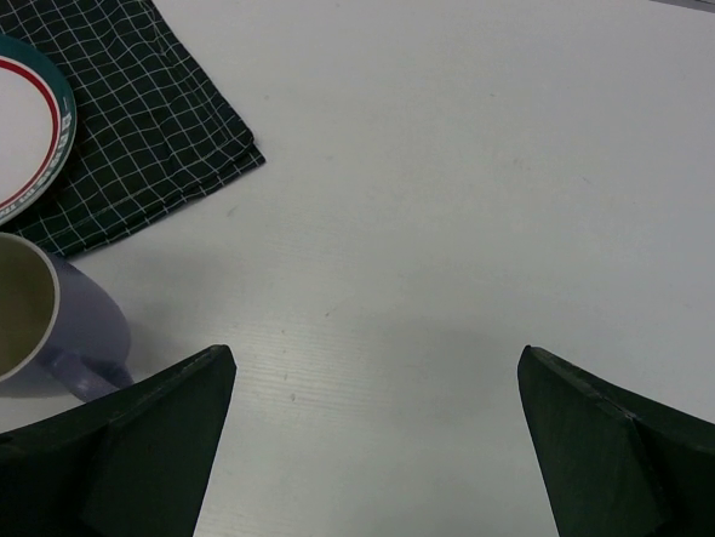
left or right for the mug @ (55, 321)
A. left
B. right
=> A
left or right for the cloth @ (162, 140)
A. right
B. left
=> B
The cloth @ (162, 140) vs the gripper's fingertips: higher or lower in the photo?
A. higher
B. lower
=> A
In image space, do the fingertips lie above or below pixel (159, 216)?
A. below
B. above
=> A
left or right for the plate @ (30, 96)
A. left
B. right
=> A
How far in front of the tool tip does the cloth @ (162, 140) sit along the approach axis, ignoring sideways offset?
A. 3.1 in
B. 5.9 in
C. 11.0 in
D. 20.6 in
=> C
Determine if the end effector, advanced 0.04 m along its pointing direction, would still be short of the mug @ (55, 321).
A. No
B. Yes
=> B
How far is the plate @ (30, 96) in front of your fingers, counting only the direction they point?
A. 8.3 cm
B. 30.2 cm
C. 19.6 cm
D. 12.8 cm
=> B
